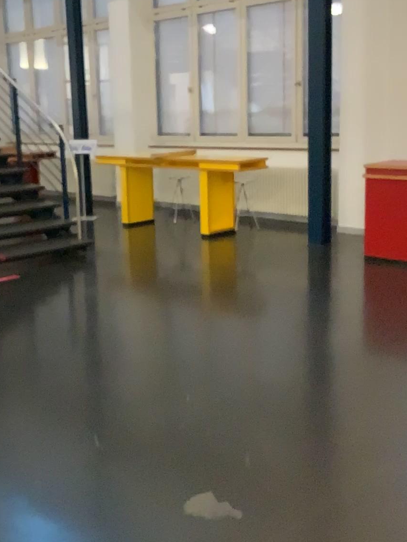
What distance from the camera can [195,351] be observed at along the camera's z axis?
471cm

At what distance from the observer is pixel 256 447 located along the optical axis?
3495mm

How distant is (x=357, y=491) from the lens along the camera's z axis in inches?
122

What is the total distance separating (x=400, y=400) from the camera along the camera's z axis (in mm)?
3976

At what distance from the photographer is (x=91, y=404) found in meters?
3.99

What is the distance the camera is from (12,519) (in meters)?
2.91

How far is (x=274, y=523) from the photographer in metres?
2.89

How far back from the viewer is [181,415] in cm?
385
